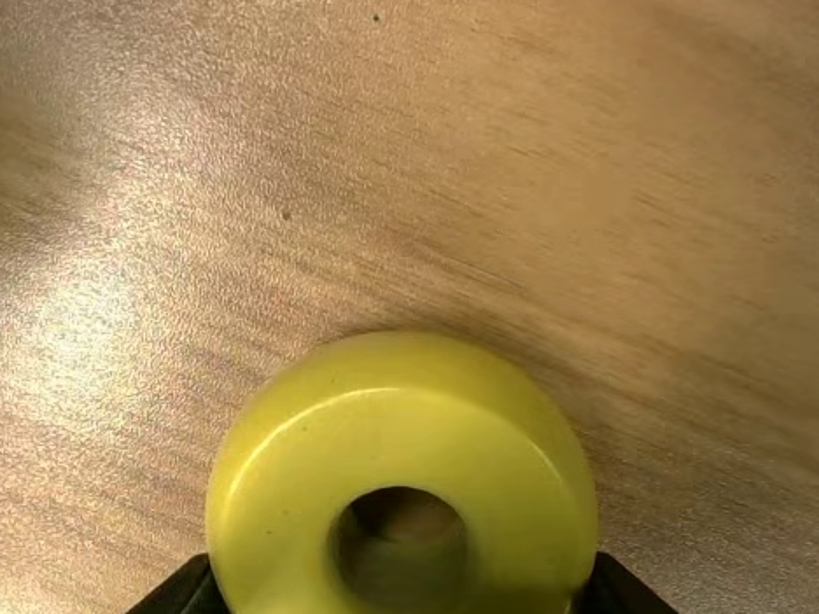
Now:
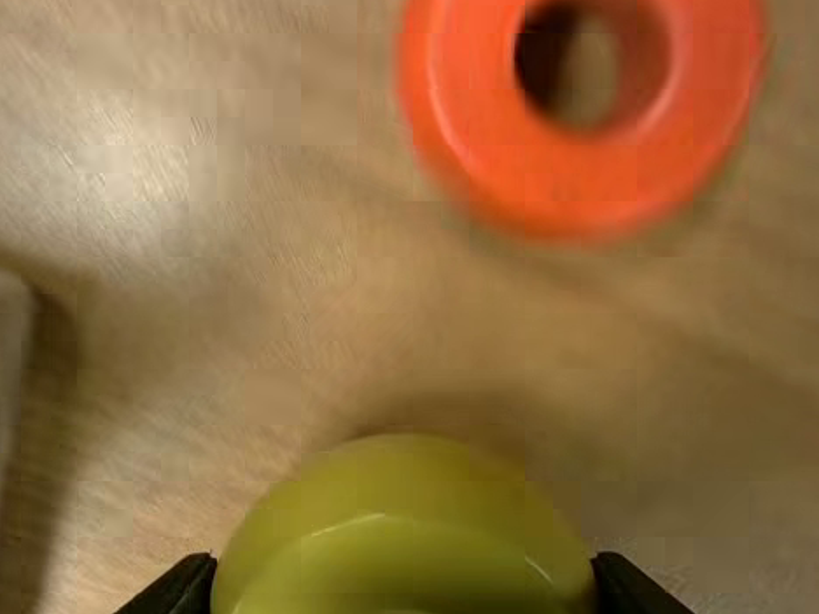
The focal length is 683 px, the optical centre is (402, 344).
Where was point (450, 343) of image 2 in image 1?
[377, 29]
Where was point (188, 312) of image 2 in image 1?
[62, 1]
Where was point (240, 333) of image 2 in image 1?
[126, 26]
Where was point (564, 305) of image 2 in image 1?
out of view
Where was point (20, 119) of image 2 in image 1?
out of view
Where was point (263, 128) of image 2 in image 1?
out of view
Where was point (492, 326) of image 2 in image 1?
[427, 4]
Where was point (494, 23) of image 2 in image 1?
out of view
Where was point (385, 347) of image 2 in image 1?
[299, 37]
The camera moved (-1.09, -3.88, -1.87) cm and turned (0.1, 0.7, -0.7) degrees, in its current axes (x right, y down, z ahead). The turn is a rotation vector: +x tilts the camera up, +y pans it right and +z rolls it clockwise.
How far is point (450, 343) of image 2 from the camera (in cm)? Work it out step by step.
Match in image 1: (377, 29)
Lens distortion: small
With the camera's turn undone = (377, 29) rotated by (-0.1, -0.7, 0.7) degrees = (373, 30)
Disparity in y = 30 - 343 = -313 px
Pixels from centre = 30 - 344 = -314 px
Depth = (focal length * move down - pixels from centre * move ahead) / disparity = (683 * (-3.88) - (-314) * (-1.87)) / (-313) = (-2650.04 - 587.18) / (-313) = -3237.22 / (-313) = 10.3 cm
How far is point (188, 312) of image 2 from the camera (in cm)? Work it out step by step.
Match in image 1: (62, 1)
Lens distortion: small
With the camera's turn undone = (62, 1) rotated by (-0.1, -0.7, 0.7) degrees = (56, -4)
Disparity in y = -4 - 312 = -316 px
Pixels from centre = -4 - 344 = -348 px
Depth = (focal length * move down - pixels from centre * move ahead) / disparity = (683 * (-3.88) - (-348) * (-1.87)) / (-316) = (-2650.04 - 650.76) / (-316) = -3300.8 / (-316) = 10.4 cm
